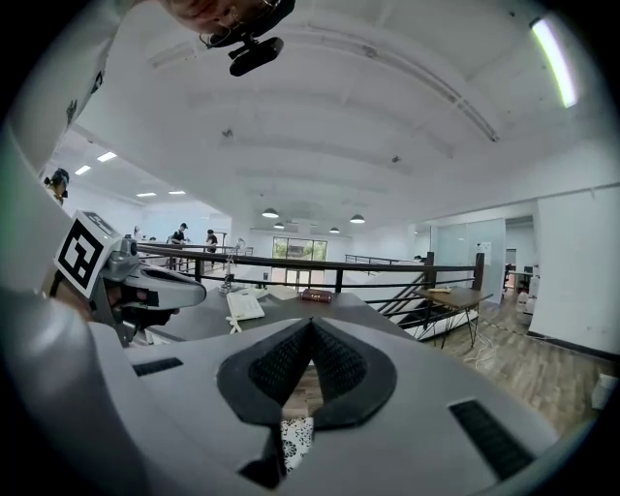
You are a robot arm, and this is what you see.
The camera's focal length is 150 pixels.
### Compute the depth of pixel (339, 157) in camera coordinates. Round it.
about 12 feet

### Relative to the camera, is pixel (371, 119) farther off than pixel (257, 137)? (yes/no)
no

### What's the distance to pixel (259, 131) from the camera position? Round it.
about 9 feet

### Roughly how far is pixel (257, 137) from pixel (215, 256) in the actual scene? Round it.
about 10 feet

